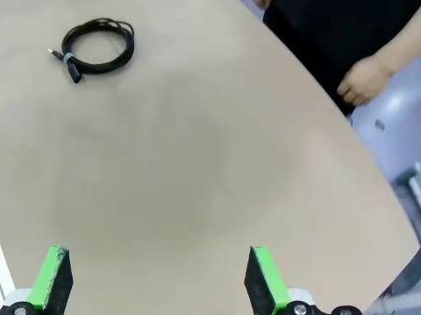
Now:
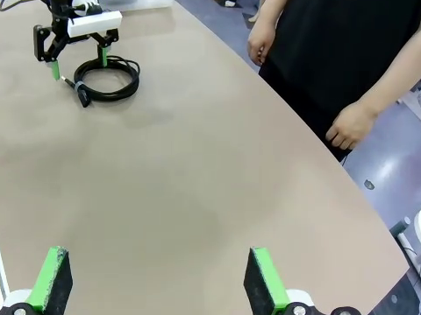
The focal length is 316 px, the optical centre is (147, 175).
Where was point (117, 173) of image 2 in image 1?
[116, 159]
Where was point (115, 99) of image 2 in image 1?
[108, 70]
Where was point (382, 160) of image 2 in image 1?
[393, 99]
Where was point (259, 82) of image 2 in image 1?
[264, 33]
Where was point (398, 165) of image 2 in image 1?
[409, 105]
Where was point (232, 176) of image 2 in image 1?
[241, 152]
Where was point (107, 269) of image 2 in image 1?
[113, 268]
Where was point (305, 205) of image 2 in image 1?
[318, 181]
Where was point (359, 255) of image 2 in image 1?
[371, 234]
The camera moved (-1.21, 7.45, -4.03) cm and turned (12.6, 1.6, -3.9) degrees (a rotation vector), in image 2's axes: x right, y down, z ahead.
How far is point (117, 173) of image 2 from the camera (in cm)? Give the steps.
Same point in image 1: (116, 159)
Lens distortion: small
With the camera's turn undone = (116, 159) rotated by (-12.6, -1.6, 3.9) degrees = (105, 227)
Disparity in y = 227 - 173 = 54 px
Pixels from centre = 227 - 175 = 52 px
Depth = (focal length × move down - pixels from centre × move ahead) / disparity = (316 × 7.45 - 52 × (-4.03)) / 54 = (2354.2 - (-209.56)) / 54 = 2563.76 / 54 = 47.5 cm
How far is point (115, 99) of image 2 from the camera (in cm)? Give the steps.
Same point in image 1: (108, 70)
Lens distortion: too large to triangulate
Depth by eye ≈ 57.4 cm
